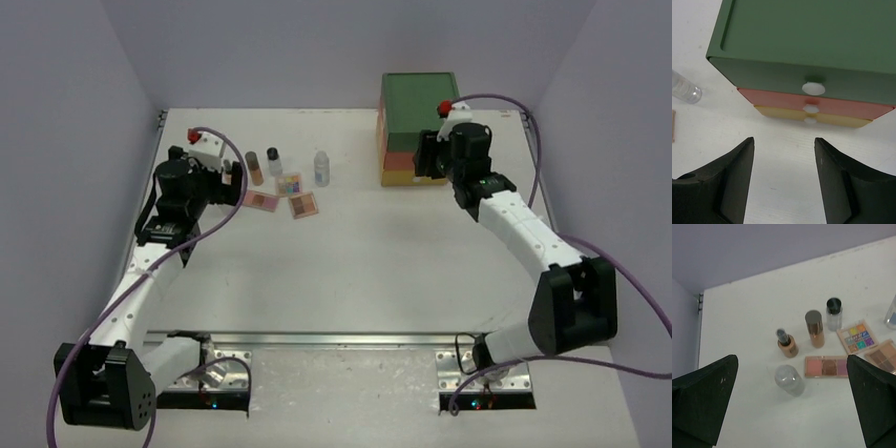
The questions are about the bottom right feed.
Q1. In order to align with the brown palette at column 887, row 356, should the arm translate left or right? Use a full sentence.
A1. Relative to my fingers, the brown palette at column 887, row 356 is on my right.

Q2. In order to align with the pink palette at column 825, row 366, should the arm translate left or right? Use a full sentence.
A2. Relative to my fingers, the pink palette at column 825, row 366 is on my right.

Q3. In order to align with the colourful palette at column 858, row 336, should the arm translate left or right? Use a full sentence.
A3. Relative to my fingers, the colourful palette at column 858, row 336 is on my right.

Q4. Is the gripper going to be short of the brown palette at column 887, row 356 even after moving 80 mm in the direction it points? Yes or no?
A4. Yes.

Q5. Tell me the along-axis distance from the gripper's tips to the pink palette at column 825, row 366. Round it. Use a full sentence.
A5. The axial distance from the jaws to the pink palette at column 825, row 366 is 12 cm.

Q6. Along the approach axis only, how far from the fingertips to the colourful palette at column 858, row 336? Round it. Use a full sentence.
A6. The remaining forward travel before the fingers are even with the colourful palette at column 858, row 336 is 18 cm.

